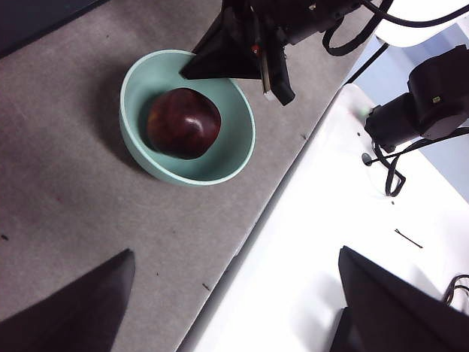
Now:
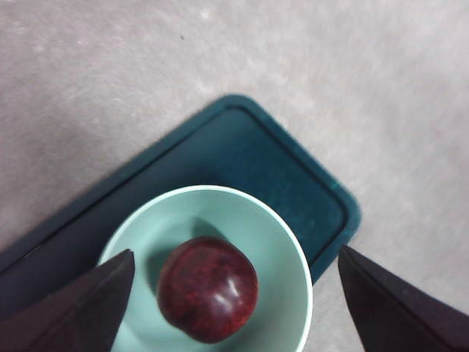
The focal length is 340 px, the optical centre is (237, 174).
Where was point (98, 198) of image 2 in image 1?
out of view
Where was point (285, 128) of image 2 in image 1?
out of view
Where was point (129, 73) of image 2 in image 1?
out of view
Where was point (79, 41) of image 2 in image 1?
out of view
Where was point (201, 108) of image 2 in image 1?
out of view
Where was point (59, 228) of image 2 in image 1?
out of view
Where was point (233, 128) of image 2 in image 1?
out of view
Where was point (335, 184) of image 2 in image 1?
out of view
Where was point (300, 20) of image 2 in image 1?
out of view
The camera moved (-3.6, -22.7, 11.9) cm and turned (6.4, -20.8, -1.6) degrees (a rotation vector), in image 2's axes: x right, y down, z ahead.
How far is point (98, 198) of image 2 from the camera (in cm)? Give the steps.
In image 1: out of view, so can't triangulate
Estimated depth ≈ 25.1 cm
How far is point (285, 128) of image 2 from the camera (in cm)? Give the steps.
In image 1: out of view, so can't triangulate
Estimated depth ≈ 31.5 cm
